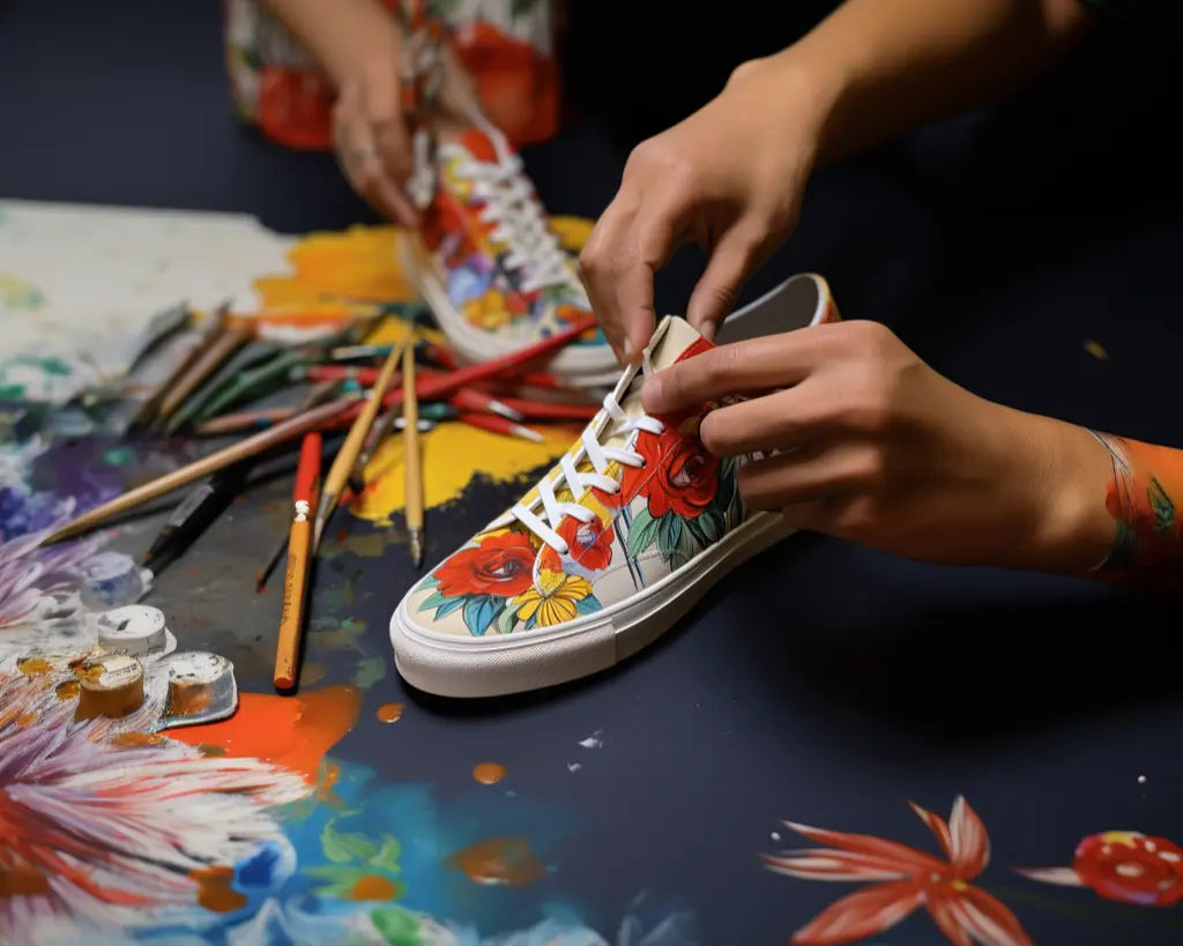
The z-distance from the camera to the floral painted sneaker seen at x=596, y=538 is 78cm.
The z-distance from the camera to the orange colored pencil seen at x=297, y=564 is 81cm.
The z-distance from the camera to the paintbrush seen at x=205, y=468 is 87cm.
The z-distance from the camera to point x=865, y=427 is 69cm.
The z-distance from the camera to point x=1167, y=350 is 101cm.
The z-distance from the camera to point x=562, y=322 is 96cm.
